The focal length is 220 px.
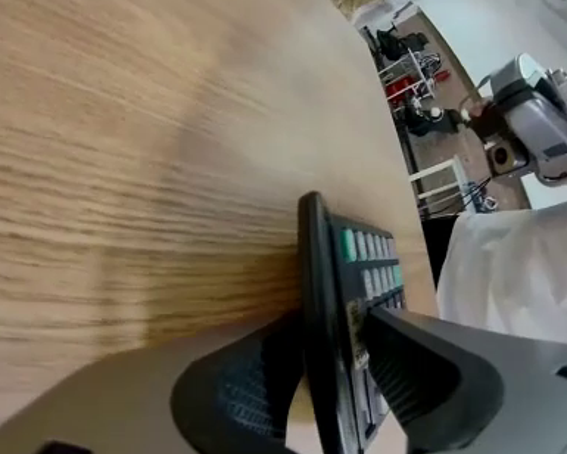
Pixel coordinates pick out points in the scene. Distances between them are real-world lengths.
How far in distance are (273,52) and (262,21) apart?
4.0 cm

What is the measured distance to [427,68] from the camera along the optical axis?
10.198ft

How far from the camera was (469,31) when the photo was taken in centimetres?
244.5

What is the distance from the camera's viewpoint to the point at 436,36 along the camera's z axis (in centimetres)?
289.2

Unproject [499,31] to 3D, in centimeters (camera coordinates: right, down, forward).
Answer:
(398.0, -382.4, 203.1)

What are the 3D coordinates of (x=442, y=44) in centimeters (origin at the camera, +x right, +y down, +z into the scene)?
(301.7, -369.4, 286.3)

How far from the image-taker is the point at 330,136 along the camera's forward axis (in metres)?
0.192

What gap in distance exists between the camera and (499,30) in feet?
6.628

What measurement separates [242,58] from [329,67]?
14.2 centimetres

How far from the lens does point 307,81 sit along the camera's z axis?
7.29 inches

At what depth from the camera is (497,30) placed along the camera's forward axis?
2060 millimetres

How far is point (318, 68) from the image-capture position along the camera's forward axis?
0.209 metres

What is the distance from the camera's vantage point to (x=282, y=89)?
15.9 cm

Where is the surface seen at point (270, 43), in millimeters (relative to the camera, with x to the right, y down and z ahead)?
(-19, -157, 160)
